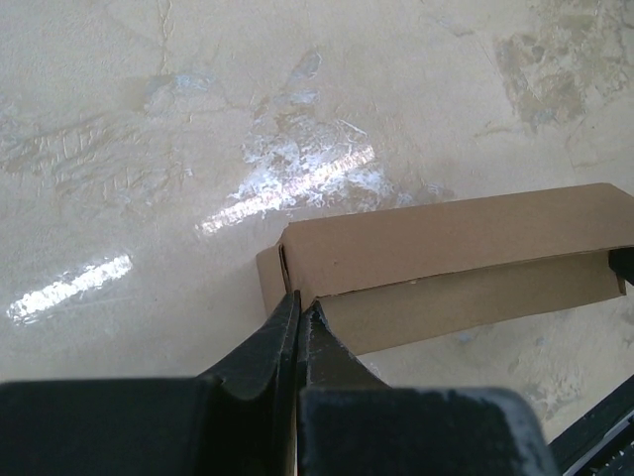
Q1. Would you say the box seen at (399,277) is left or right of the gripper?
A1. Right

Q2. Give me the depth of the box. In millimeters, please.
A2. 141 millimeters

